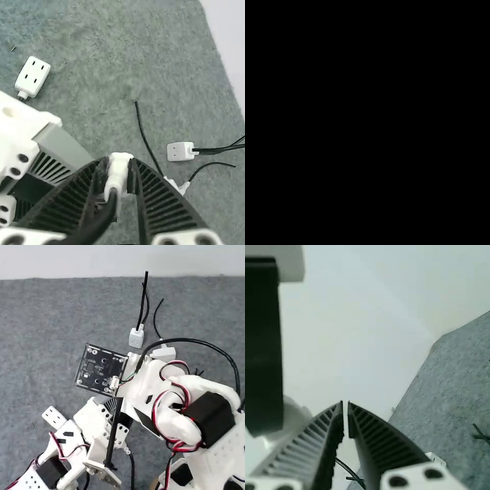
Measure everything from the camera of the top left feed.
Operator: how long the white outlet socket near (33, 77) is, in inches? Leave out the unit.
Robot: 2.2
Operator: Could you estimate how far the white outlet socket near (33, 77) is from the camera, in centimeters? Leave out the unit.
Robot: 30.5
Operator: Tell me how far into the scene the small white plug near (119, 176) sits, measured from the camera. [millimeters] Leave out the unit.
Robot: 119
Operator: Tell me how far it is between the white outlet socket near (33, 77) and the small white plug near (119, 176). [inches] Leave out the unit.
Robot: 9.5
